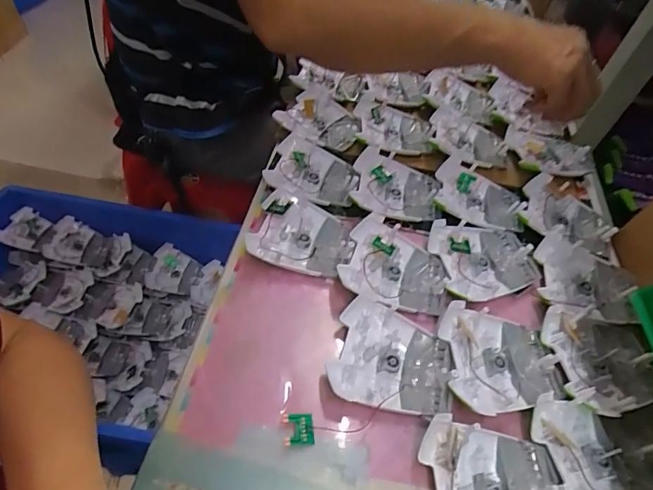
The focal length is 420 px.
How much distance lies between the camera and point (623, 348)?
16.04 inches

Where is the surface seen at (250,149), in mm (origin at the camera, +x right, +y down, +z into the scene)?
(-138, -174, 763)

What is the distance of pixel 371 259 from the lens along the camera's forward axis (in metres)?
0.433

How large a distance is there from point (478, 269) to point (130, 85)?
0.658 m

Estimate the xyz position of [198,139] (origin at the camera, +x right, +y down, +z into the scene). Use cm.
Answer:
(-22.6, -18.6, 73.9)

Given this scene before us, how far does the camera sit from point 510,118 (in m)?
0.603

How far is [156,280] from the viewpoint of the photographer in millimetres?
862

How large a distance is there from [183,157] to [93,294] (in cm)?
33.7

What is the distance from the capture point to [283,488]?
1.033ft

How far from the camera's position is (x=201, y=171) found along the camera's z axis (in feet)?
2.810

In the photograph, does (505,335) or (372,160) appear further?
(372,160)

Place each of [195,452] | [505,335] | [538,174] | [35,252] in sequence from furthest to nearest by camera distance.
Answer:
[35,252]
[538,174]
[505,335]
[195,452]

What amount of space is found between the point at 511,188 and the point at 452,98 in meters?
0.167

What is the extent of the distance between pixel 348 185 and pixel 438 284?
157 millimetres

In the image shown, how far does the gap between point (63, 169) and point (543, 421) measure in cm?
175.6

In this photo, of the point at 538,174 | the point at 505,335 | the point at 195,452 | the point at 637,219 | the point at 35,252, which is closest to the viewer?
the point at 195,452

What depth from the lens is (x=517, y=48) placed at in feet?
1.383

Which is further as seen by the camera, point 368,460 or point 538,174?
point 538,174

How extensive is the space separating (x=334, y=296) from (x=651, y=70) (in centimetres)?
46.8

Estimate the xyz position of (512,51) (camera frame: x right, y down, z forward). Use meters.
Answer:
(0.188, -0.196, 0.425)

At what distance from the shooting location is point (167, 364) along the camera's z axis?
0.863 meters

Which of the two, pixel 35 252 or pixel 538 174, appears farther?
pixel 35 252

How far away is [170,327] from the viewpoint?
87.4 centimetres
